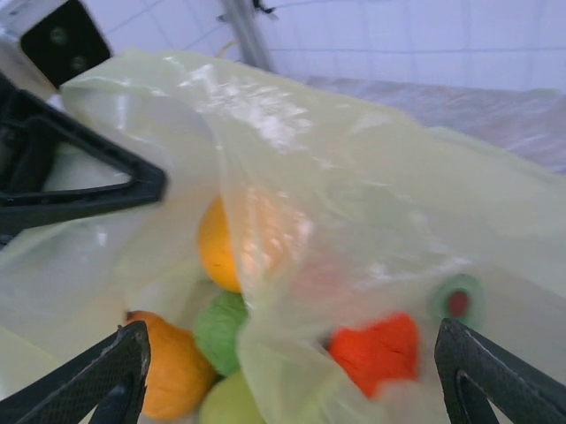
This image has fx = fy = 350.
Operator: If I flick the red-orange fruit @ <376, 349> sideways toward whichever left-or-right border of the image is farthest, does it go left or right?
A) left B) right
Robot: A
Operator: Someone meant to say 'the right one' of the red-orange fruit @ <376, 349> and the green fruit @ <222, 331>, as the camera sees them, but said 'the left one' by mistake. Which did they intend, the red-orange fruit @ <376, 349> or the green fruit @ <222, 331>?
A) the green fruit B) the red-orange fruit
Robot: B
